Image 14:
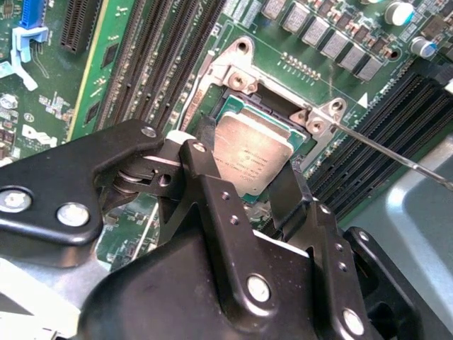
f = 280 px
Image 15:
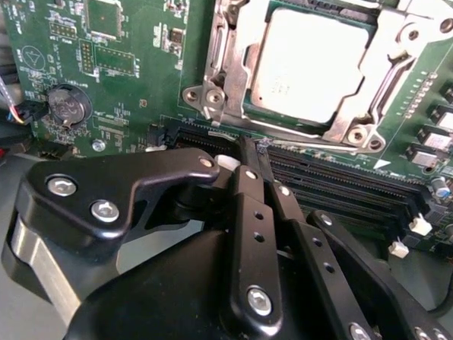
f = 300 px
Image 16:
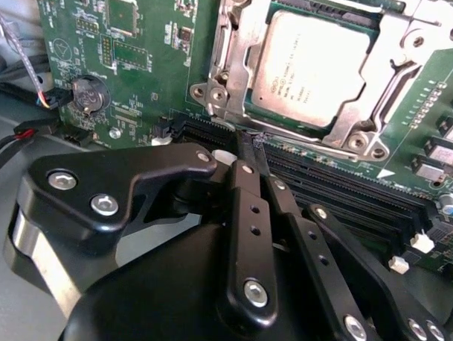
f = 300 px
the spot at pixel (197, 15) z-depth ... 13 cm
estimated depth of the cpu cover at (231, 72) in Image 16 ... 13 cm
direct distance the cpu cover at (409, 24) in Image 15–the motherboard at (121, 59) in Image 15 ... 12 cm
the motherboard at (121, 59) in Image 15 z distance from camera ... 15 cm
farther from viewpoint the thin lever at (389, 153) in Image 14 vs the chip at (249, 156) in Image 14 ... The chip
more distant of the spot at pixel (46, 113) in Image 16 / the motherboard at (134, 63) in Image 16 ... The spot at pixel (46, 113) in Image 16
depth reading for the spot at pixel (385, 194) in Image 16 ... 15 cm
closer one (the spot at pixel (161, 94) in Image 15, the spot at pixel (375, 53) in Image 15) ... The spot at pixel (375, 53) in Image 15
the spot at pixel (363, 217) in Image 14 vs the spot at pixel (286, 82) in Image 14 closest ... The spot at pixel (286, 82) in Image 14
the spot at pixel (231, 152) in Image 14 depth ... 14 cm
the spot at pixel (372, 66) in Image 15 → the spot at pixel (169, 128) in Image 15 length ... 10 cm
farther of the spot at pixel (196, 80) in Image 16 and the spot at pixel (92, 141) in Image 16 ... The spot at pixel (92, 141) in Image 16
